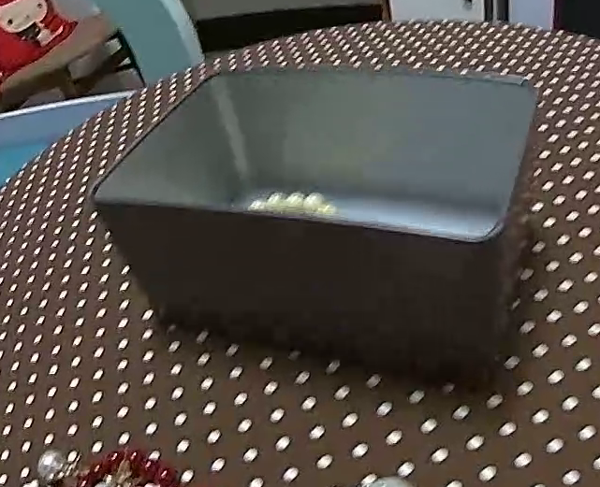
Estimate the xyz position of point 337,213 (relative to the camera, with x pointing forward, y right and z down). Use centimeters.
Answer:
(26.9, 1.7, -1.4)

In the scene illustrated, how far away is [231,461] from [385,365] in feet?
0.21

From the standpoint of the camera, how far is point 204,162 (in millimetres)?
263

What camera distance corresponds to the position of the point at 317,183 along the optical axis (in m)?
0.28

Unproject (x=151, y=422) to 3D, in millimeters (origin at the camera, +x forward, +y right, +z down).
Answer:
(206, -57, 65)

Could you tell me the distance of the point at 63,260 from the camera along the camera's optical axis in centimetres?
29.8

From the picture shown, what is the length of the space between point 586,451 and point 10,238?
33.1 cm

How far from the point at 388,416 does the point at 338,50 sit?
31.2 cm

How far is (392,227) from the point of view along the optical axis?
150 millimetres

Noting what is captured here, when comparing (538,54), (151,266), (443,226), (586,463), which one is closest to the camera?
(586,463)

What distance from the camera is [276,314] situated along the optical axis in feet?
0.66

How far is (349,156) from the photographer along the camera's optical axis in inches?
10.27

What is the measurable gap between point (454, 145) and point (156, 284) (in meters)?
0.13

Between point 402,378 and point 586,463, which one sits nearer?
point 586,463

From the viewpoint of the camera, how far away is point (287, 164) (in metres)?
0.28

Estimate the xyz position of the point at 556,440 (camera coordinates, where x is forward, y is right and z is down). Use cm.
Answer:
(16.4, 8.2, 6.2)

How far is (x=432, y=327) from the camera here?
0.17m

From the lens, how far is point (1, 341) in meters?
0.26

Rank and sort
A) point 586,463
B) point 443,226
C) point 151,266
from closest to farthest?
point 586,463 < point 151,266 < point 443,226

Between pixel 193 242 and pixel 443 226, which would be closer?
pixel 193 242

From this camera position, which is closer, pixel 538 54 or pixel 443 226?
pixel 443 226

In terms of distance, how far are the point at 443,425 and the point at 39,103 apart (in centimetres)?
213.9

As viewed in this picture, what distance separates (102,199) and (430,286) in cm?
11.8
